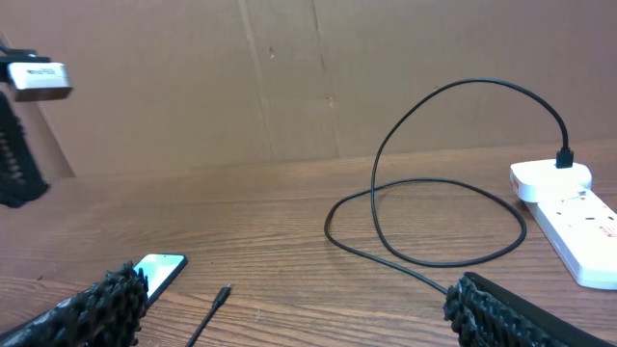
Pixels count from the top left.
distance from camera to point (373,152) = 635 millimeters
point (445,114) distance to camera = 564 millimeters
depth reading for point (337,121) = 630 millimeters
